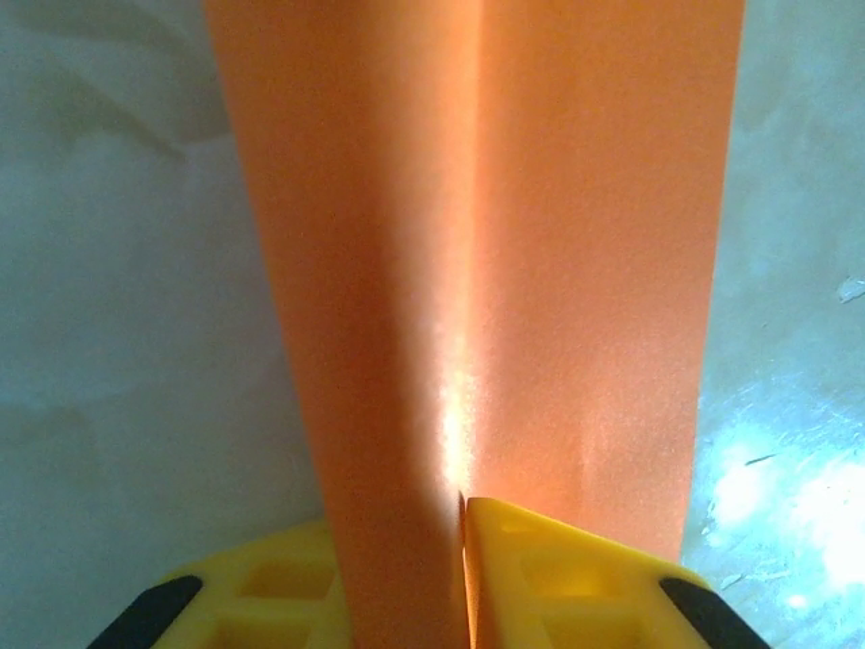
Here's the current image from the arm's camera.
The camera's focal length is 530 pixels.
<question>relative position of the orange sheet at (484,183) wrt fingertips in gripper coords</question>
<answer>Right 0.3 inches, up 2.3 inches and forward 0.2 inches</answer>
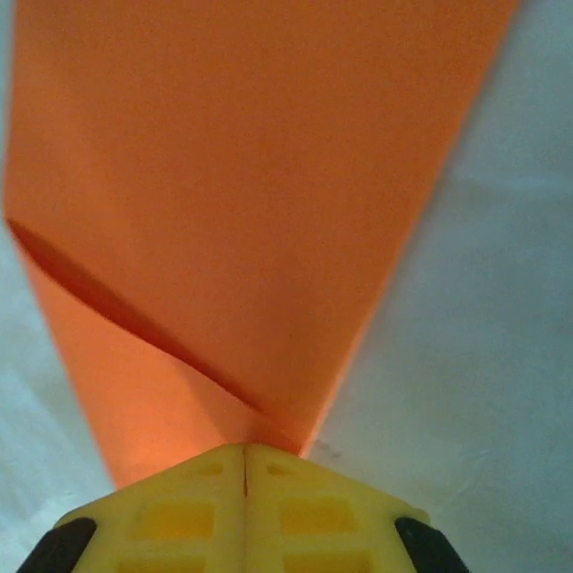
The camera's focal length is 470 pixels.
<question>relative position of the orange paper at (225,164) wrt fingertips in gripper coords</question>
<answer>Left 0.1 inches, up 2.2 inches and forward 0.6 inches</answer>
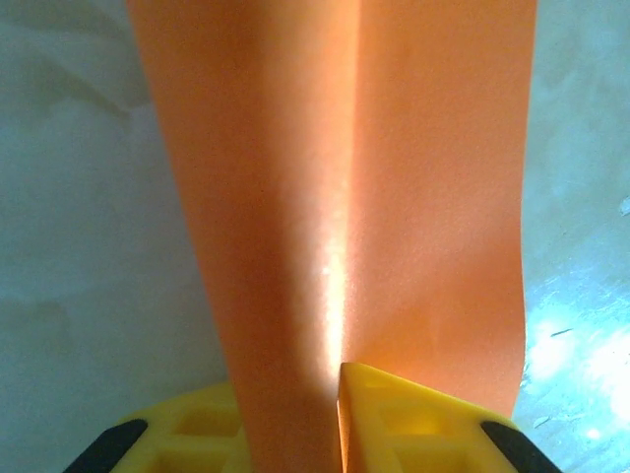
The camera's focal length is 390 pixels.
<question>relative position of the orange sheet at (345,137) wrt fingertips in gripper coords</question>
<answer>Right 0.2 inches, up 2.3 inches and forward 0.1 inches</answer>
